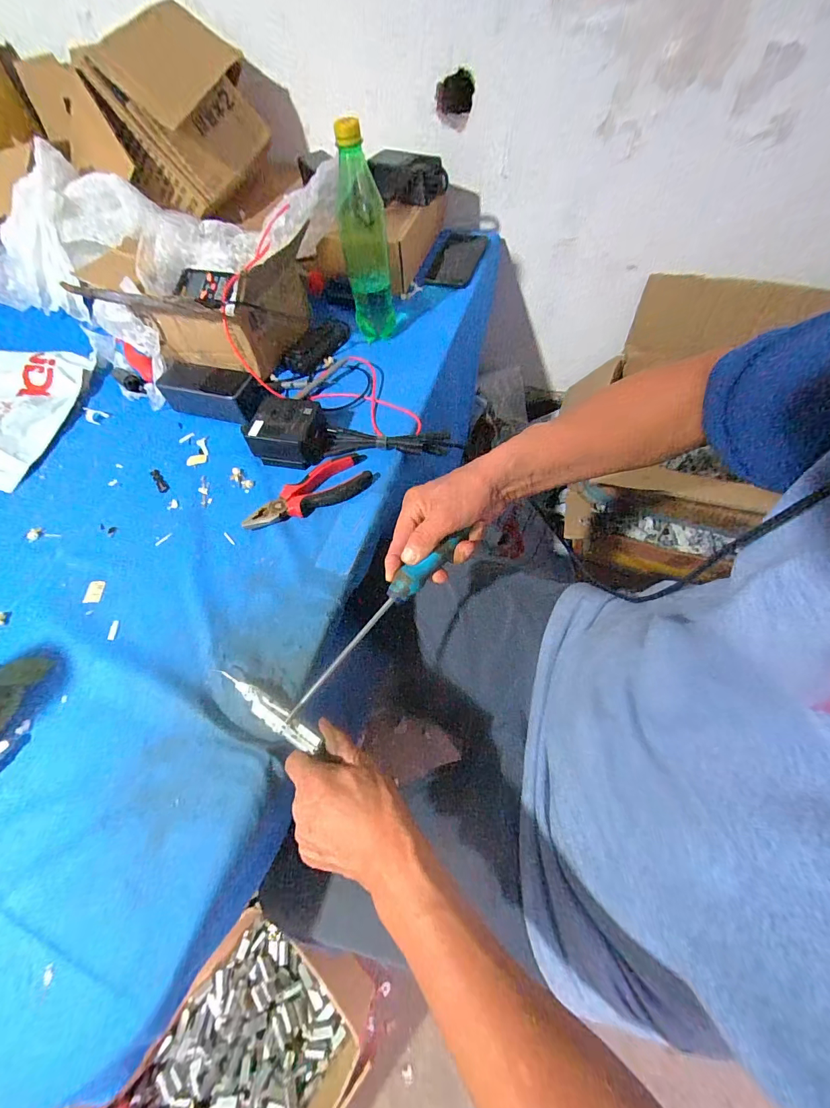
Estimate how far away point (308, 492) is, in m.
0.475
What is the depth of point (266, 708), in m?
0.355
